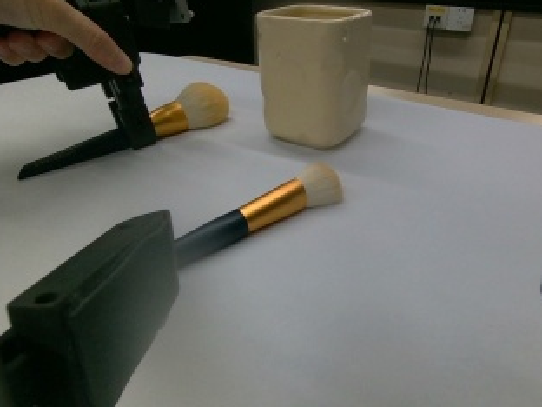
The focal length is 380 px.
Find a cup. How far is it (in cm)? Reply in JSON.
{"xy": [313, 40], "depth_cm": 28.6}
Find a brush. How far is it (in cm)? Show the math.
Pixel: (198, 110)
Edges: (183, 90), (195, 128)
Size in the image = √((195 - 183)² + (128 - 90)²) = 40 px
Physical size ≈ 4.1 cm
Distance from the camera = focal length · physical size / size in the image = 380 · 4.1 / 40 = 38.9 cm
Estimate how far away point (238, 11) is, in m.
1.370
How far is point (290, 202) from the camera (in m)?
0.248
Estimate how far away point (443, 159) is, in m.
0.328
